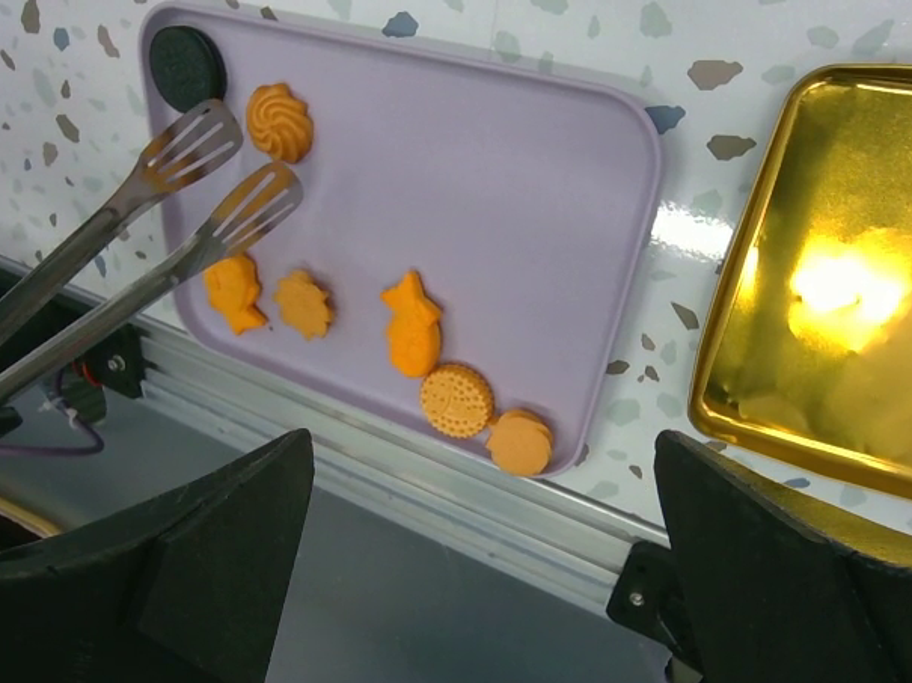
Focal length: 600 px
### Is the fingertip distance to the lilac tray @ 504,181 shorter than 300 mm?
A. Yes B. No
A. Yes

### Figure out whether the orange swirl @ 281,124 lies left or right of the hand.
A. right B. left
B. left

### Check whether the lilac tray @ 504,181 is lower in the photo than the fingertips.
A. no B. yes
A. no

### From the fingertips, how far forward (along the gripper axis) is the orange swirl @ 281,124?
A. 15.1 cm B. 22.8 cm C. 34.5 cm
B. 22.8 cm

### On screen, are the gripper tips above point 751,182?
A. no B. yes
A. no

